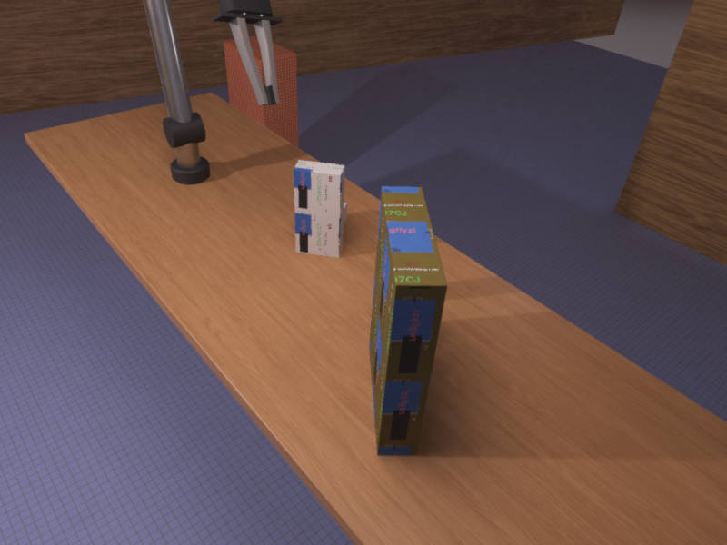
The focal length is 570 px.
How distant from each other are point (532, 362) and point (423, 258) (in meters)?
0.397

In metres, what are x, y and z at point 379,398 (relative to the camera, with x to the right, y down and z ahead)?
(0.021, 0.165, 0.743)

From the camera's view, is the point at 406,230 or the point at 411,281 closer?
the point at 411,281

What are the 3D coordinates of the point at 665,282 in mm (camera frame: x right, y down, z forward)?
(1292, 41, 2420)

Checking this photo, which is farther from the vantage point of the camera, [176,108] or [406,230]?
[176,108]

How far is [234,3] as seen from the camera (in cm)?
79.9

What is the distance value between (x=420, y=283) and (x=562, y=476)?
373mm

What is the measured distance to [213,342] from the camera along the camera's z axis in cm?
91.4

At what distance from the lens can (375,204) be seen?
127.5 centimetres

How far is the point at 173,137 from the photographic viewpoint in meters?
1.226

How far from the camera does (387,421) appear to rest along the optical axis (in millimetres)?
719

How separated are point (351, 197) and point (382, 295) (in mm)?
611

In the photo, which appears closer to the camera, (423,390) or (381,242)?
(423,390)

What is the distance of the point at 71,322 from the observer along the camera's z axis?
205.1cm

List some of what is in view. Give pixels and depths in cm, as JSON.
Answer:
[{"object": "box", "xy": [403, 318], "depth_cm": 60.9}]

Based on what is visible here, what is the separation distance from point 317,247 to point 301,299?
0.136 meters

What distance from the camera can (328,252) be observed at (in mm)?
1106

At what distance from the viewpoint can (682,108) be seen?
243.2 cm
